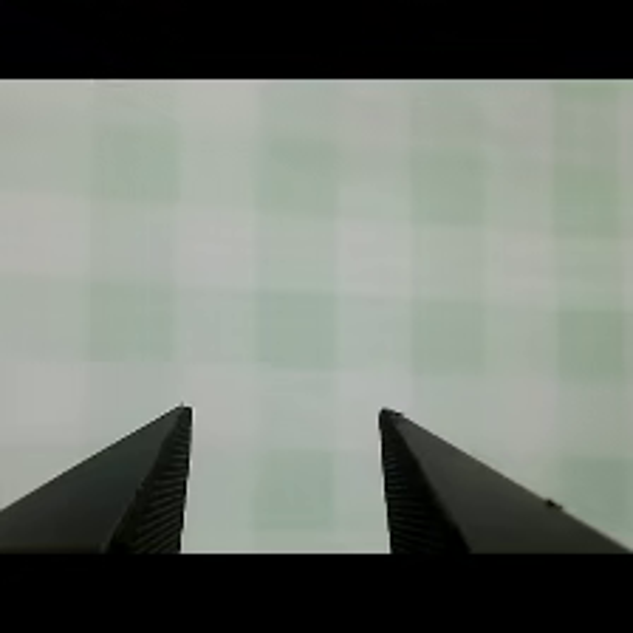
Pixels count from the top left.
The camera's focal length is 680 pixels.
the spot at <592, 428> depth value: 13.8 inches.
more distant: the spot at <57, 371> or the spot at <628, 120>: The spot at <628, 120>.
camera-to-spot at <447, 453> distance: 3.9 inches.
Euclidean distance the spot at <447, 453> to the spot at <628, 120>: 13.1 inches.
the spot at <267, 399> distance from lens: 12.7 inches.
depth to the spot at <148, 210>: 12.5 inches.
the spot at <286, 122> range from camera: 13.0 inches.
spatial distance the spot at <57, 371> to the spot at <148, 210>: 3.3 inches.
